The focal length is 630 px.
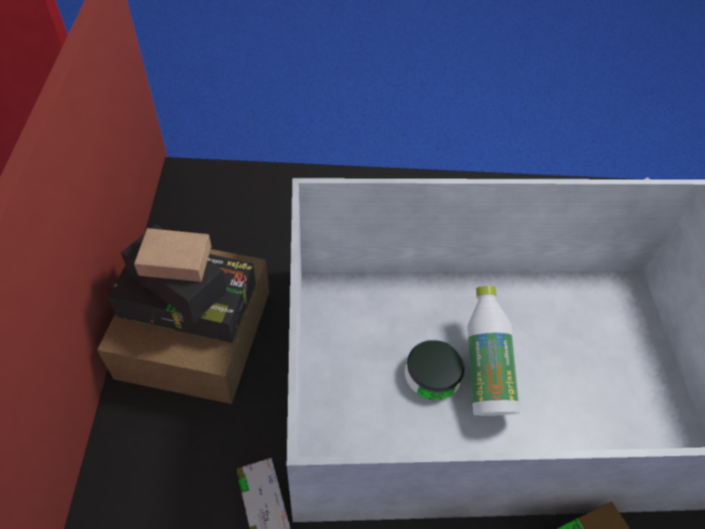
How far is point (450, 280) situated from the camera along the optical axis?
1.054 meters

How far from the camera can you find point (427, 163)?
2156 millimetres

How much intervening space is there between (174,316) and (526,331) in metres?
0.539

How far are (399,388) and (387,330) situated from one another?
10.0cm

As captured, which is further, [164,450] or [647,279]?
[647,279]

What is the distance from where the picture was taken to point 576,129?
2.298 meters

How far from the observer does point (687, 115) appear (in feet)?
7.791

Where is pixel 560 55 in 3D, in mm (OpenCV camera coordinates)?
(843, -843, 2556)

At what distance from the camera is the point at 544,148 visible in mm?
2228

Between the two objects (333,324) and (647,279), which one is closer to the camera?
(333,324)

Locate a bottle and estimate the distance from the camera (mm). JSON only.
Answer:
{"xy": [492, 357], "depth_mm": 879}

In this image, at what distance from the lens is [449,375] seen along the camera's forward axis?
2.992 feet

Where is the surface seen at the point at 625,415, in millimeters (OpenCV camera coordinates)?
(399, 221, 926)

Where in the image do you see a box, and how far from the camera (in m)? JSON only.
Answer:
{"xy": [173, 255], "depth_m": 0.789}

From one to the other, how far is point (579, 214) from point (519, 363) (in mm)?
243

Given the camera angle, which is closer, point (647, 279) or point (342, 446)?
point (342, 446)

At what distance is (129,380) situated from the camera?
3.004ft

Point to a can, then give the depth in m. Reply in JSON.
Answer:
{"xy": [434, 369], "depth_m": 0.916}

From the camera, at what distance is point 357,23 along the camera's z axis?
2623mm

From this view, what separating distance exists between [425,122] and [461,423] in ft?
5.135
